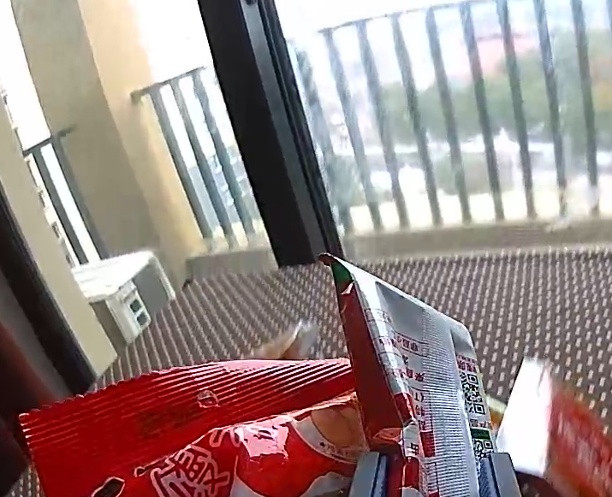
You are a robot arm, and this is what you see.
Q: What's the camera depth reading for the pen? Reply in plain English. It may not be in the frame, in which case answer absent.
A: absent
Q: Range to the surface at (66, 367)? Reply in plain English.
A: The camera is 128.2 cm from the surface at (66, 367).
